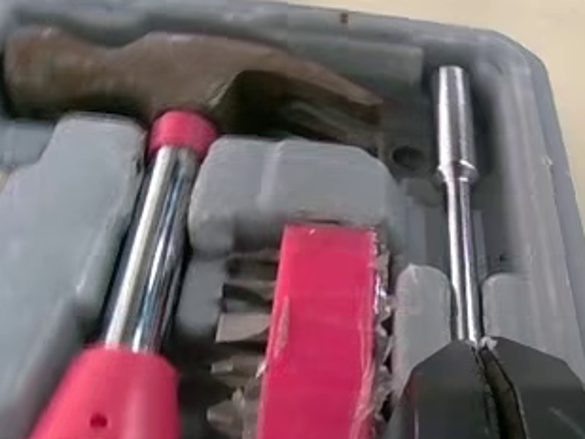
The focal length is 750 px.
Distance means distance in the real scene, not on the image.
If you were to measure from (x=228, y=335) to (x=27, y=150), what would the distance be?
0.184ft

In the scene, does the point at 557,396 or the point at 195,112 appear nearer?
the point at 557,396

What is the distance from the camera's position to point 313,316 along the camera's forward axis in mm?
111

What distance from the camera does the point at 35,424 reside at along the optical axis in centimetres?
10.7

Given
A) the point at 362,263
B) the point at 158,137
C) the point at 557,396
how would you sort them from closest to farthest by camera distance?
the point at 557,396, the point at 362,263, the point at 158,137

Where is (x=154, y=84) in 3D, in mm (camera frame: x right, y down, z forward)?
(-25, -25, 149)

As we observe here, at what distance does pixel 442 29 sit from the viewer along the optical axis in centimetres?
16.0

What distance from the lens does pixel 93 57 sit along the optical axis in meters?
0.154

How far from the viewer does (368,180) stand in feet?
0.439

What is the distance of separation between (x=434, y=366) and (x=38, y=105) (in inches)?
4.00

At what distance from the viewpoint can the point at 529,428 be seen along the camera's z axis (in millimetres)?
66

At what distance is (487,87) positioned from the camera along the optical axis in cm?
15.2

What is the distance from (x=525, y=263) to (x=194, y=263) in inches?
2.15

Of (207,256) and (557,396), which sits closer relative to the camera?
(557,396)

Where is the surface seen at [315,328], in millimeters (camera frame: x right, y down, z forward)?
(4, 16, 109)

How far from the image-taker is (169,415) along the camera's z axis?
0.343 feet

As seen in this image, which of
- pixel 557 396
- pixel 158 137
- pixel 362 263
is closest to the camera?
pixel 557 396

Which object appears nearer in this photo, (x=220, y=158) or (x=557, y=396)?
(x=557, y=396)

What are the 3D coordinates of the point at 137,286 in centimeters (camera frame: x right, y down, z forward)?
(-2.3, 1.1, 12.0)

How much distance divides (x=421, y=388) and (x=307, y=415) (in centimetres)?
2.7

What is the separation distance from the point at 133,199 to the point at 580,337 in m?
0.076

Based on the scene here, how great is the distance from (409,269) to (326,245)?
0.014 meters

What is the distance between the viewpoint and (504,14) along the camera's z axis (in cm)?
20.8
